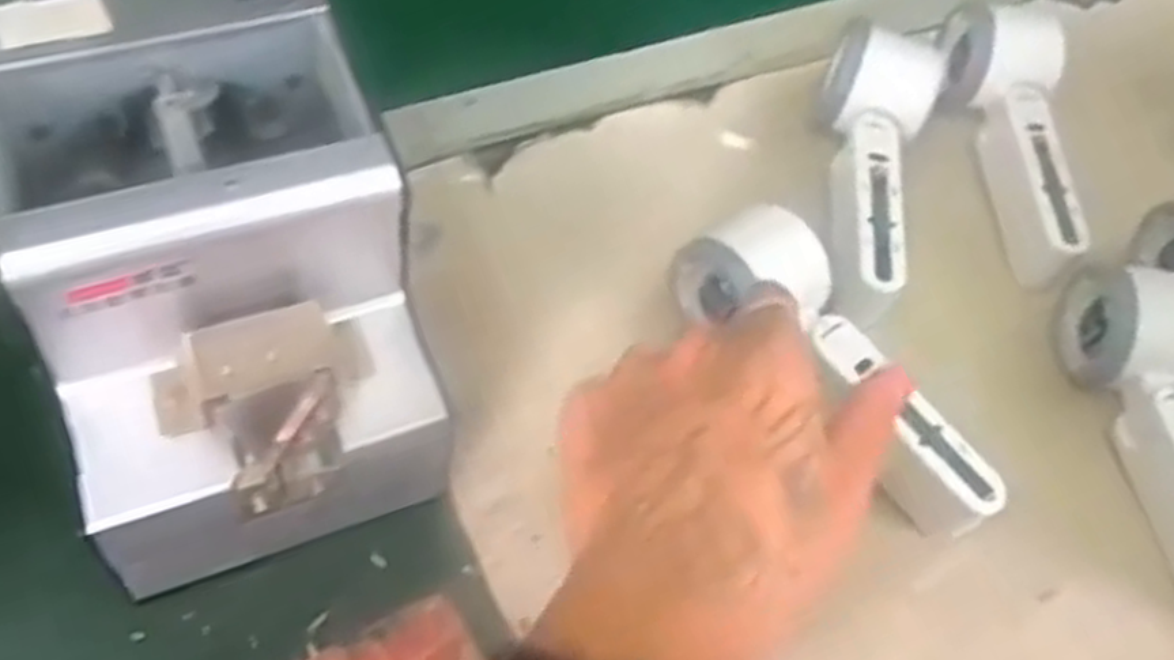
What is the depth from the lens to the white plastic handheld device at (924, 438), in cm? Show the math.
Opposite edges: (706, 231), (992, 516)
Real size across the view ≈ 17.5 cm
Size in pixels = sqrt((992 - 706)^2 + (516 - 231)^2) = 404 px
Focal length ≈ 1060 px
Depth = focal length * real size / size in pixels = 1060 * 17.5 / 404 = 45.9 cm
